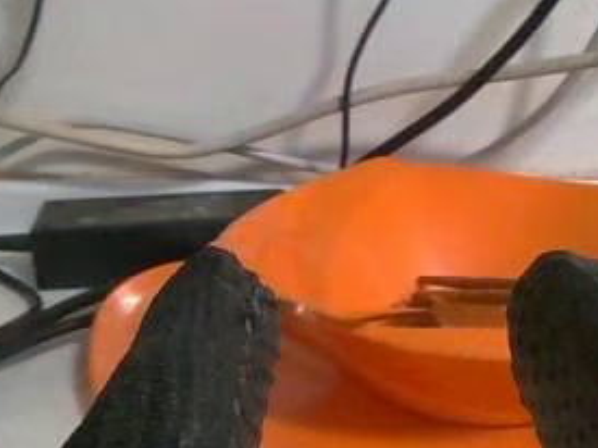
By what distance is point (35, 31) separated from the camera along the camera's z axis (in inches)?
18.74

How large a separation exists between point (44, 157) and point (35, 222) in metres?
0.052

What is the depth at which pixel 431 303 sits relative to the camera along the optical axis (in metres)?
0.371

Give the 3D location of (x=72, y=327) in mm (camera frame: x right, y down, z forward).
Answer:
(-98, 46, 382)

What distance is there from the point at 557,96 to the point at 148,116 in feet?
0.748

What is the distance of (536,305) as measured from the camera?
96mm

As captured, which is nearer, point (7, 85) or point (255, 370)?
point (255, 370)

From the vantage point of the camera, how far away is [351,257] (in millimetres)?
380

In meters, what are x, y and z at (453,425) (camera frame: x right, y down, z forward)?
(0.054, 0.070, 0.301)

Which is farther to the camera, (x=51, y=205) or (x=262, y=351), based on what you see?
(x=51, y=205)

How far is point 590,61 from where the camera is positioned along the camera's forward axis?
41.0 cm

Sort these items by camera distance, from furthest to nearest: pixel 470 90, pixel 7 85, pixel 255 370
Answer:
pixel 7 85, pixel 470 90, pixel 255 370

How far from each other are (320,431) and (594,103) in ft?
0.936

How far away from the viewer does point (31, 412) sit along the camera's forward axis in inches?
12.84

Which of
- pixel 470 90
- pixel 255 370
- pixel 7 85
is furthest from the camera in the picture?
pixel 7 85

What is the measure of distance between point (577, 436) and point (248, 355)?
3.2 cm

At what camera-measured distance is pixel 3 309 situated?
412 millimetres

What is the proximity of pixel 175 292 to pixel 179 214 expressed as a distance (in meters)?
0.362

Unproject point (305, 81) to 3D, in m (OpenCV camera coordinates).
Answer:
(0.004, -0.076, 0.476)

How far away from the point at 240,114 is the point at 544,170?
0.582ft

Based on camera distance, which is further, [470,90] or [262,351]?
[470,90]

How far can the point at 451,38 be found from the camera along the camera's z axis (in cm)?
47.3

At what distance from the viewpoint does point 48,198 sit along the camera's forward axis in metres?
0.484
